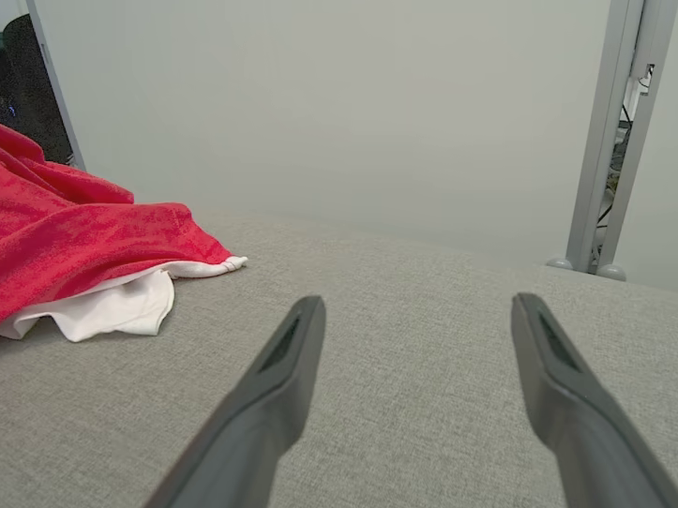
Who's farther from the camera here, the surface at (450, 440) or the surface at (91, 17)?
The surface at (91, 17)
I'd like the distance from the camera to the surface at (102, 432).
22.9 centimetres
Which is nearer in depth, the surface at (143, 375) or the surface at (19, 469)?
The surface at (19, 469)
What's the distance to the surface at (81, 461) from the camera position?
21.7 centimetres
